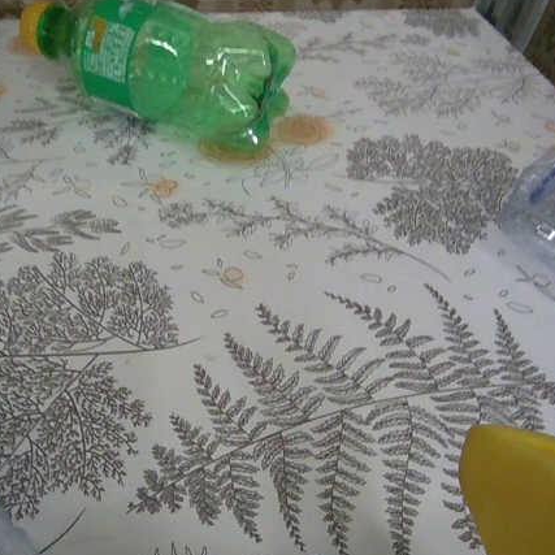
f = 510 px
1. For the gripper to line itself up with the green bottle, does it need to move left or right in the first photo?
left
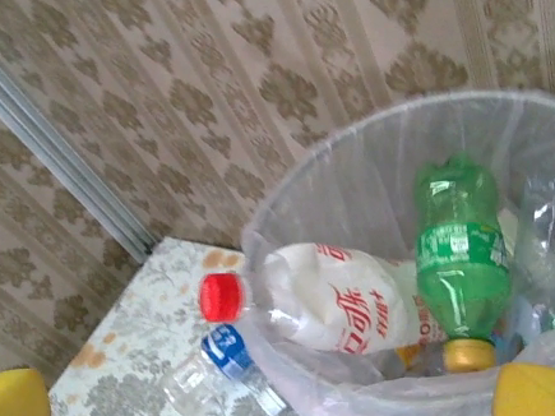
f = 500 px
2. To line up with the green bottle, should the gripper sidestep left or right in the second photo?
right
